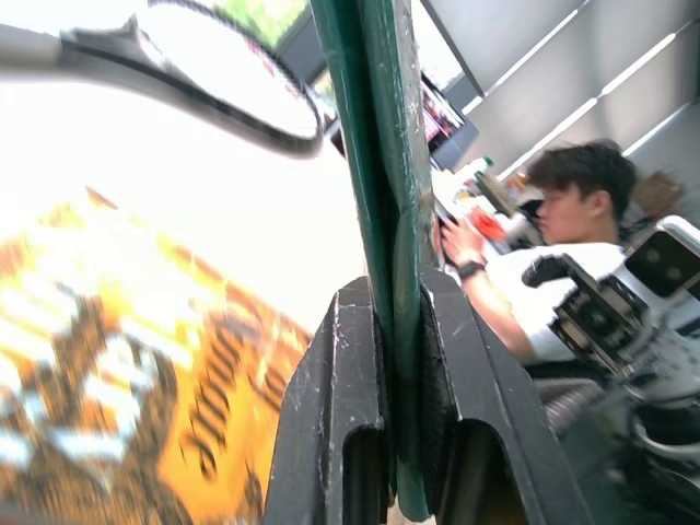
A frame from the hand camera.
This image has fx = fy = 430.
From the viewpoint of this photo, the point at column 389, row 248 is 7 centimeters away.
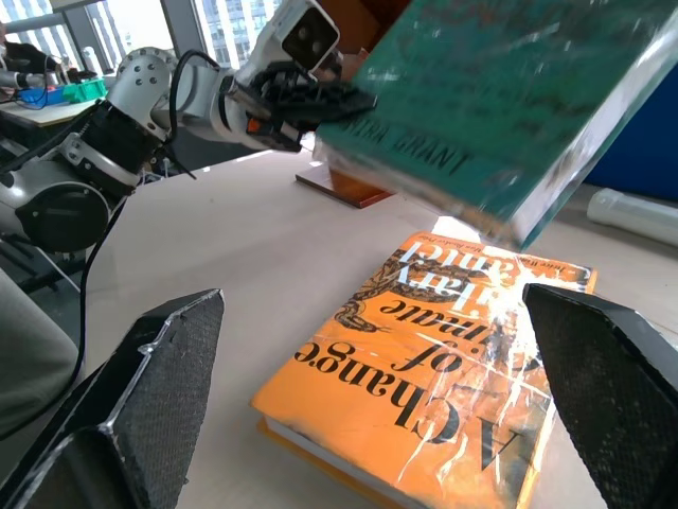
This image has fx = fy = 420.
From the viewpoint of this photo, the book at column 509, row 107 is 21 centimeters away.
